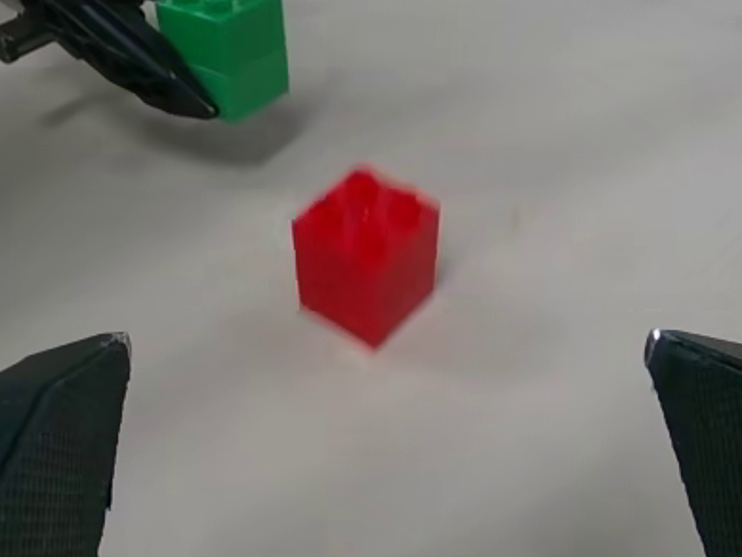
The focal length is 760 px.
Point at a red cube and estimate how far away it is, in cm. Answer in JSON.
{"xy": [367, 241], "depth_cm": 20.2}
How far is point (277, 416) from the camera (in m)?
0.206
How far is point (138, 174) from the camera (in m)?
0.281
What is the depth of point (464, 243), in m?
0.247
